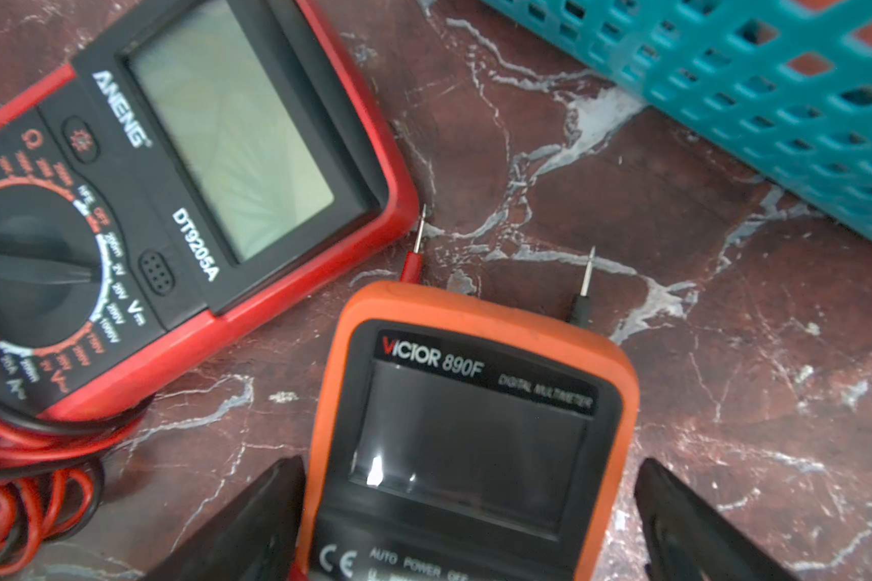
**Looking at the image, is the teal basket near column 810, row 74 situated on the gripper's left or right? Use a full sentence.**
The teal basket near column 810, row 74 lies to the gripper's right.

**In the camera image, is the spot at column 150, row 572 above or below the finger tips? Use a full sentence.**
The spot at column 150, row 572 appears below the finger tips in the camera image.

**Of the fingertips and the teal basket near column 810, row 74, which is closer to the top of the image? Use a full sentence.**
The teal basket near column 810, row 74 is closer to the top edge than the fingertips.

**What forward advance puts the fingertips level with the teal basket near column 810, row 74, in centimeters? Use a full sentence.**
Looking down the gripper's axis, the fingertips are behind the teal basket near column 810, row 74 by 0.8 cm.

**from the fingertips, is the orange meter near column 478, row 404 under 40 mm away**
yes

